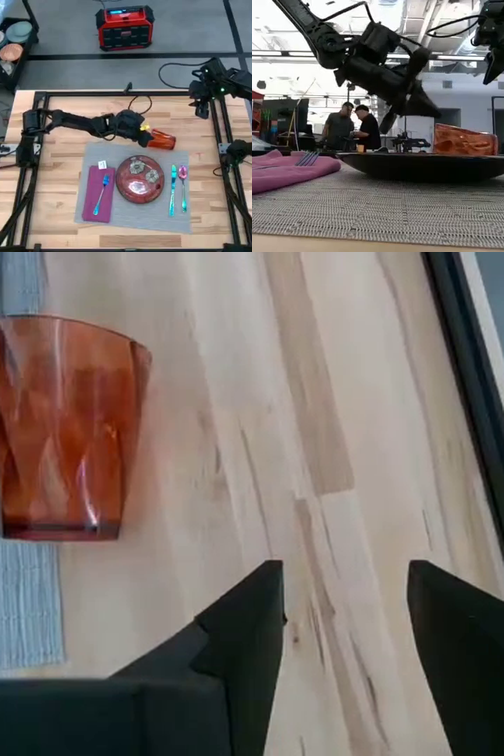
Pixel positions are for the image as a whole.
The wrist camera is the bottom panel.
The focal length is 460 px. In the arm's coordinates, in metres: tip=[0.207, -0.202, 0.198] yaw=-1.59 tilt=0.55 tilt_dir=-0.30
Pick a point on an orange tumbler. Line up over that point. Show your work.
Orange tumbler: pixel (62, 427)
Spot straight below the gripper: (273, 582)
Gap right in the picture: about -0.117 m
Gap up in the picture: about 0.078 m
Picture right, in the arm's axes = (cos(yaw), sin(yaw)) = (cos(-1.59), sin(-1.59)) = (-0.019, -1.000)
Picture up, in the arm's axes = (-sin(yaw), cos(yaw)) = (1.000, -0.019)
Move = gap right * picture right + gap up * picture up = -0.117 * (-0.019, -1.000) + 0.078 * (1.000, -0.019) = (0.080, 0.116) m
Target = tip + move = (0.207, -0.202) + (0.080, 0.116) = (0.287, -0.086) m
Length of the move = sqrt(0.080^2 + 0.116^2) = 0.141 m
Lined up to begin with (within 0.02 m)? 0.141 >= 0.02, so no
